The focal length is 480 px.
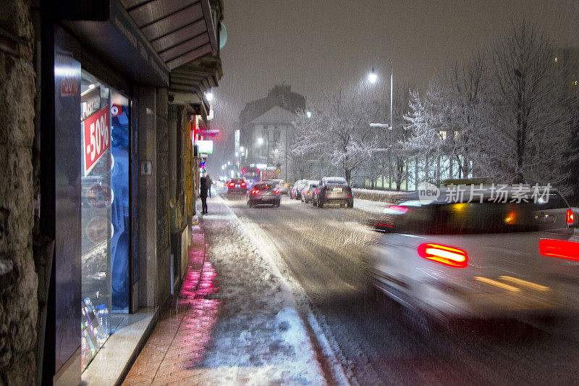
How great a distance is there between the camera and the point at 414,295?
553 cm

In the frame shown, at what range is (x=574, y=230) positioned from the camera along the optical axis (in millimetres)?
5441

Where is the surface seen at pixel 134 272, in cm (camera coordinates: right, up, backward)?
(-182, -93, -560)

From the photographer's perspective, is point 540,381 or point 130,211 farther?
point 130,211

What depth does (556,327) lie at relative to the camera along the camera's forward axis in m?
5.25

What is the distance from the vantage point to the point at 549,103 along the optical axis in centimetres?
2255

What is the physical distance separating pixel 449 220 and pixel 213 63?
4020 millimetres

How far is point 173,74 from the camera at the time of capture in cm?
662

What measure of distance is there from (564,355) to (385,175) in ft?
141

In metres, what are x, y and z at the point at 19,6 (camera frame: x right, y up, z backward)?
(-1.42, 0.98, -2.52)

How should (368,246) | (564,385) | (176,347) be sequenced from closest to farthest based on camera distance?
(564,385), (176,347), (368,246)

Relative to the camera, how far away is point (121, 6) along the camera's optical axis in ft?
12.6

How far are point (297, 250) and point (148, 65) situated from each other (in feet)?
24.6

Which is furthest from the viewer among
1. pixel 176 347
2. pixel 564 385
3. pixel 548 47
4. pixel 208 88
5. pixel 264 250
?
pixel 548 47

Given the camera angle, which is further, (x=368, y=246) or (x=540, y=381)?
(x=368, y=246)

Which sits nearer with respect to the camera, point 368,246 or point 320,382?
point 320,382

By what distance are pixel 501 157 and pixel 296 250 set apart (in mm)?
16572

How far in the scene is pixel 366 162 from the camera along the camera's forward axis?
45.8 metres

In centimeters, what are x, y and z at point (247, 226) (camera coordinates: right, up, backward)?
(-155, -122, -1752)

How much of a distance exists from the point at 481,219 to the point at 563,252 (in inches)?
32.5

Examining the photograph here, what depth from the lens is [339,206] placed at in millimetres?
29438

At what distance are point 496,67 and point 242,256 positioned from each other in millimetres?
18440

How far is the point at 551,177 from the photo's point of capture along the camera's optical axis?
76.7 feet
